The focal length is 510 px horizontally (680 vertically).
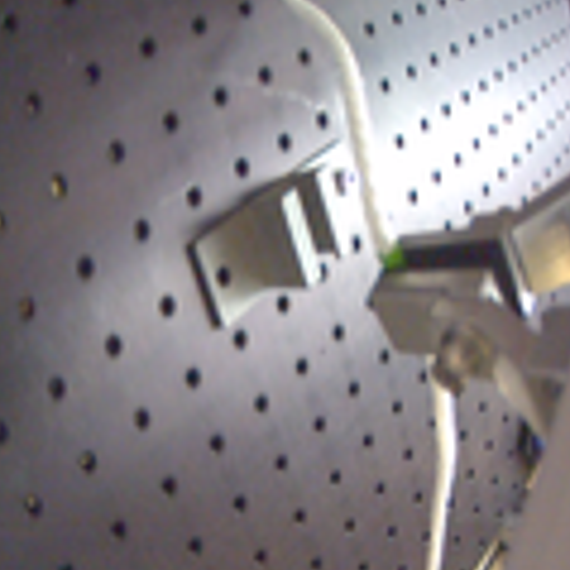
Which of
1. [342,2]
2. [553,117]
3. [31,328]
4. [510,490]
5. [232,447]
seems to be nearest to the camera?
[31,328]

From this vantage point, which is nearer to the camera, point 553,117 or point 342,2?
point 342,2

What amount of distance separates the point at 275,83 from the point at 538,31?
0.287 m

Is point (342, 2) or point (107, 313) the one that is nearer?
point (107, 313)

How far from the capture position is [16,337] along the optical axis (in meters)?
0.161

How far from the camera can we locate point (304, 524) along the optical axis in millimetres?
236

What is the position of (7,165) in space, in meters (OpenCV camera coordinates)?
(-0.098, -0.032, 0.158)

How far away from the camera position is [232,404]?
8.36 inches

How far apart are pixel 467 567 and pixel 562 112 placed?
0.308 meters

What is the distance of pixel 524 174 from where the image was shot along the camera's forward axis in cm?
35.5

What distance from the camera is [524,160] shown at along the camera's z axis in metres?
0.356

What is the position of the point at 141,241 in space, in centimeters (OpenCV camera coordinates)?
(-5.5, -1.3, 18.9)

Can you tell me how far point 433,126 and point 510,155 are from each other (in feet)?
0.308

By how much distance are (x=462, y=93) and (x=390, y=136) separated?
8.3cm

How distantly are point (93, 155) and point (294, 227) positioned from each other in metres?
0.079

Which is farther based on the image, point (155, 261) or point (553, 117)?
point (553, 117)

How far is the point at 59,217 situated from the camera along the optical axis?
169mm

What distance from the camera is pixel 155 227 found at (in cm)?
19.2

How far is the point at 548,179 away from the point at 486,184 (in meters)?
0.102

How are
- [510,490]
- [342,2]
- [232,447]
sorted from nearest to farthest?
[232,447]
[342,2]
[510,490]

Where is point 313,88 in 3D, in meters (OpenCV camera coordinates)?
(0.014, -0.071, 0.235)

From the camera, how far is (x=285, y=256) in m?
0.202

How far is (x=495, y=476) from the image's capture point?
0.342m
